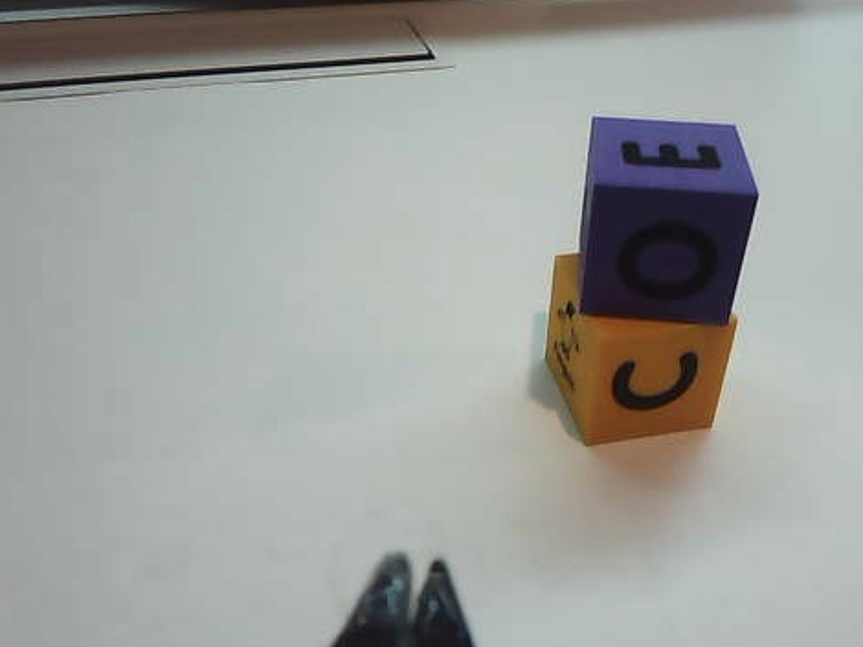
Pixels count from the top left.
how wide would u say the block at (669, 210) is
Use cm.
Just about 5.2 centimeters.
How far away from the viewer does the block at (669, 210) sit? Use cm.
I'd say 25.8 centimeters.
